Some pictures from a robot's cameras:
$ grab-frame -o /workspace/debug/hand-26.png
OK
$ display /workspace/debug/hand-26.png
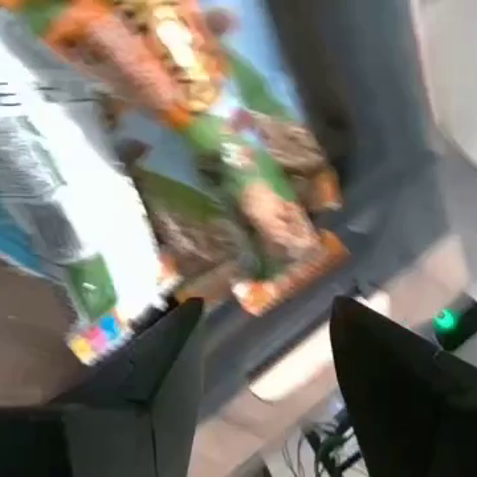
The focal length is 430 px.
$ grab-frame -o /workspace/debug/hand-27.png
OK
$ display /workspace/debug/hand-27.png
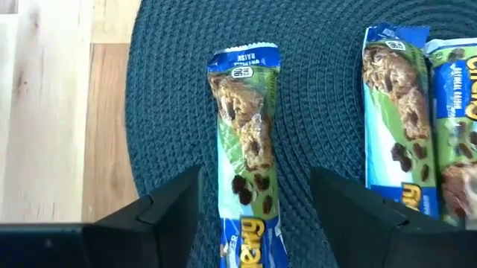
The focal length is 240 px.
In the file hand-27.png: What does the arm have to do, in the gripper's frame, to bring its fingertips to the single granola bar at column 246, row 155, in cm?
left 0.7 cm, up 0.6 cm, forward 1.0 cm
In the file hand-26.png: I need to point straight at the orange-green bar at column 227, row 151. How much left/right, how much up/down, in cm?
left 1.1 cm, up 3.8 cm
